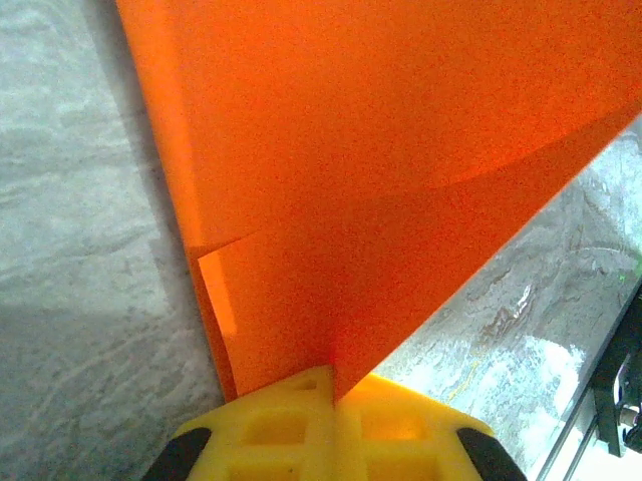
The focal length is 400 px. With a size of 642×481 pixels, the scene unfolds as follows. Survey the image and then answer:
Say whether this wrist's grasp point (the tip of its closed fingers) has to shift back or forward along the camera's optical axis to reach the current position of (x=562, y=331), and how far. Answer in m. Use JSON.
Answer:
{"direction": "forward", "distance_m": 0.094}

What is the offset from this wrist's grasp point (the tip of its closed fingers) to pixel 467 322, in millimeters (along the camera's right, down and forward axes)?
(47, -7, 41)

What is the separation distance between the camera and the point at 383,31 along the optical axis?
8.7cm

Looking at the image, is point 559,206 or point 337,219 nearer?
point 337,219

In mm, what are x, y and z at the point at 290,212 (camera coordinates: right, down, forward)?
(-7, -6, 82)

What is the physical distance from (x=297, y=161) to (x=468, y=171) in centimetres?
4.7

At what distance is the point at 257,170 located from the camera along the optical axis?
0.251ft

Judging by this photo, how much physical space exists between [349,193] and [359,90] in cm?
2.3

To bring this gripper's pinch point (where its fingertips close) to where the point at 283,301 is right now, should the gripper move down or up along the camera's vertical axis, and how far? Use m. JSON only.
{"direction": "up", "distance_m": 0.023}

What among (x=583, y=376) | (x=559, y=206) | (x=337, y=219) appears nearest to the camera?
(x=337, y=219)

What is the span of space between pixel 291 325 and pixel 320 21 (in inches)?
2.47

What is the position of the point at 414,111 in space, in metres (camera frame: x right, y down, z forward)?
(0.021, -0.031, 0.094)

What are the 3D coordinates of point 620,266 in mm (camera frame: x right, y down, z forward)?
(178, 15, 235)

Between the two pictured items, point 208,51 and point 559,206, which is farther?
point 559,206

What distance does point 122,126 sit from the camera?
0.063 m

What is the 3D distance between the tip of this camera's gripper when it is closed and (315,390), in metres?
0.017

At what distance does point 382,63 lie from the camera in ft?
0.290

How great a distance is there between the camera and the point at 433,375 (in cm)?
12.4

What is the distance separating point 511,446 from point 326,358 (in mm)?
125

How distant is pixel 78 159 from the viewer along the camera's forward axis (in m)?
0.060

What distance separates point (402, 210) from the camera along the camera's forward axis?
93 mm

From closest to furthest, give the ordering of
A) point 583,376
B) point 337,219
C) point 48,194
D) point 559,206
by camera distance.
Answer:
point 48,194 < point 337,219 < point 559,206 < point 583,376

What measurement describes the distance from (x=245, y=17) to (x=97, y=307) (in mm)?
56

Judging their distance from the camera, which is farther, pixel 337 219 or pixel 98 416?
pixel 337 219

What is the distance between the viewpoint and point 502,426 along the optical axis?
0.157m

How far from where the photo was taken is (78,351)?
0.205 feet

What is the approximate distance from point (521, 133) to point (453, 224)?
0.036 meters
